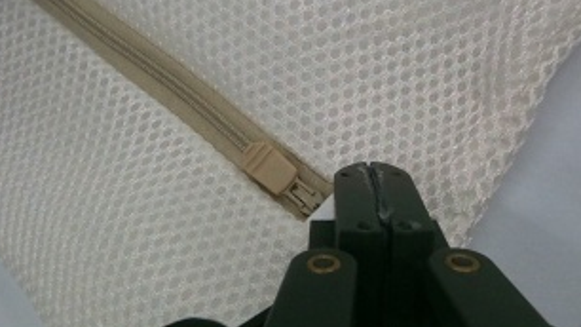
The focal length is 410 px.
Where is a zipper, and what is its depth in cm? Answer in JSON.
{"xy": [274, 168], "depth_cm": 10.0}
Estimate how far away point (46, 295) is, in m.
0.102
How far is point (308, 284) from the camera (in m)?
0.064
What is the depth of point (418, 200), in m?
0.082
